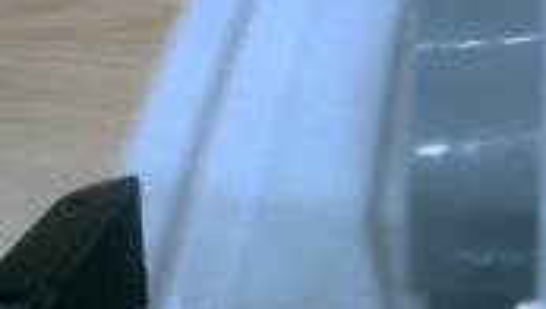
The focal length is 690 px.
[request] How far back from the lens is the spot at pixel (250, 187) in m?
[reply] 0.170 metres
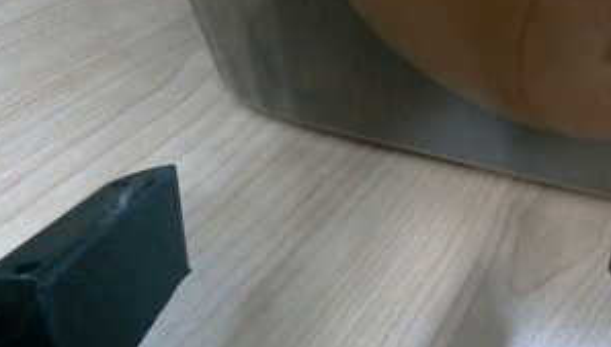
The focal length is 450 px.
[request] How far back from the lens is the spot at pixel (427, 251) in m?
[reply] 0.126 metres
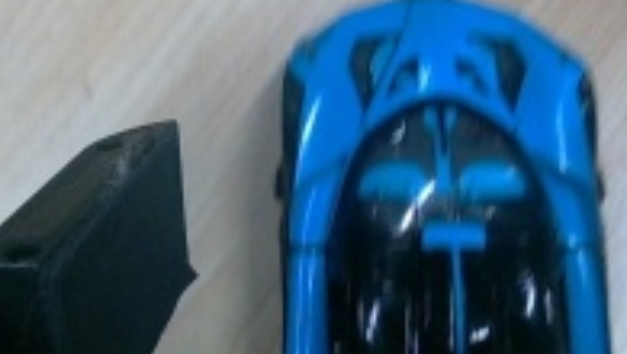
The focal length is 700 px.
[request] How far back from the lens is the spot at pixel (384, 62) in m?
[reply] 0.151 metres
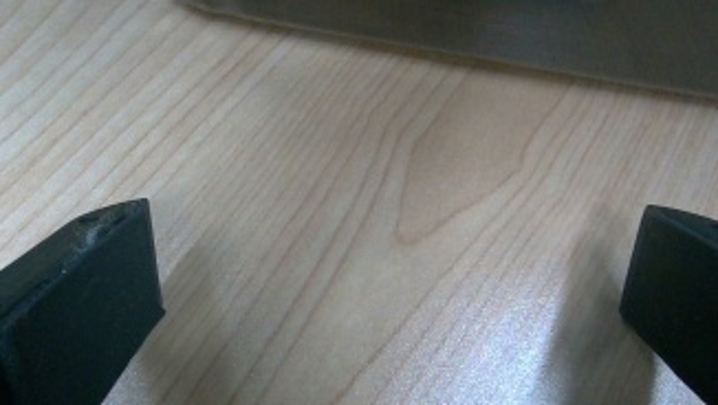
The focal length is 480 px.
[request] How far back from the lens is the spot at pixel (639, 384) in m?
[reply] 0.091 metres
